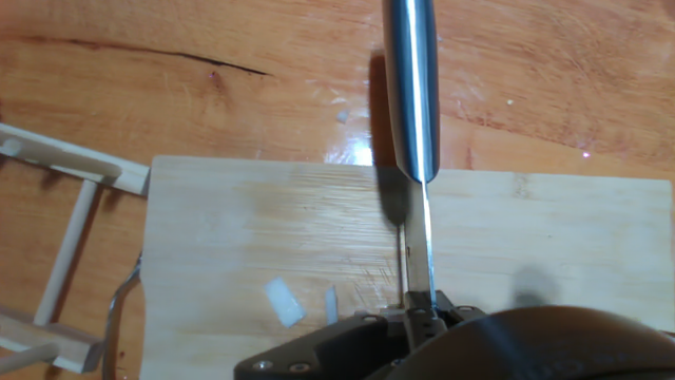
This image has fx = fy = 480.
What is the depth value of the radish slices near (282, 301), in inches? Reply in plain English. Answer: The range from the camera to the radish slices near (282, 301) is 11.7 in.
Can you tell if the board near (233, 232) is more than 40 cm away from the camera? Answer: No.
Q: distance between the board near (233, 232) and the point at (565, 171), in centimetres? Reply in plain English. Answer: The estimated distance from the point at (565, 171) to the board near (233, 232) is 22.2 cm.
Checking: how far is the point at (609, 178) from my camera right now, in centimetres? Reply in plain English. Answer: The point at (609, 178) sits 29.7 cm from the camera.
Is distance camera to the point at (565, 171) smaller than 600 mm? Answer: Yes.
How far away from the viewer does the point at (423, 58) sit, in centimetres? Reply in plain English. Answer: The estimated depth of the point at (423, 58) from the camera is 19.2 cm.
